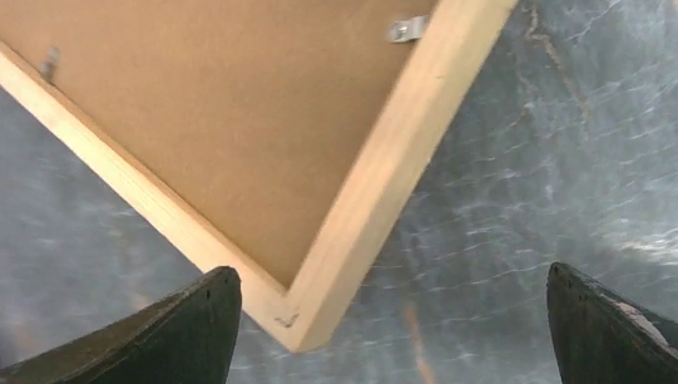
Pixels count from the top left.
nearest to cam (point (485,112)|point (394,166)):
Point (394,166)
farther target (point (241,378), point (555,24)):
Point (241,378)
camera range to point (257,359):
12.9 inches
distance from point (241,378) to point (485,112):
8.4 inches
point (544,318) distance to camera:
10.7 inches
